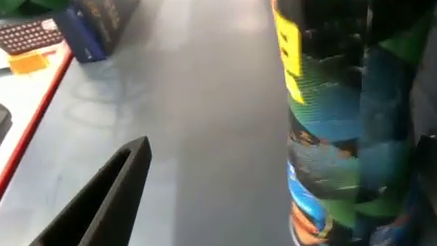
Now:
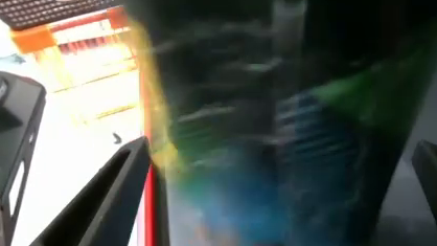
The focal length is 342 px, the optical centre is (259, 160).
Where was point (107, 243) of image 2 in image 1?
on the gripper
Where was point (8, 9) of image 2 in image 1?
[3, 37]
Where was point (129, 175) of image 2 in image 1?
on the gripper
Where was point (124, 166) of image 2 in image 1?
on the gripper
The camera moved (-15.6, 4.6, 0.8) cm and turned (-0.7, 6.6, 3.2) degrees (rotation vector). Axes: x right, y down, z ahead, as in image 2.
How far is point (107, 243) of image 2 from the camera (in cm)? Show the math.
Same point in image 1: it moves with the camera, so can't triangulate
Depth ≈ 8.5 cm
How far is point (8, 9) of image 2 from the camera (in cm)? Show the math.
Same point in image 1: (3, 37)
Lens distortion: small
Without the rotation = (3, 37) rotated by (0.7, -6.6, -3.2) degrees = (-74, 36)
Disparity in x = -74 - 8 = -82 px
Pixels from centre = -74 - 259 = -333 px
Depth = (focal length * move right - pixels from centre * move ahead) / disparity = (342 * (-15.6) - (-333) * 0.8) / (-82) = (-5335.2 - (-266.4)) / (-82) = -5068.8 / (-82) = 61.8 cm
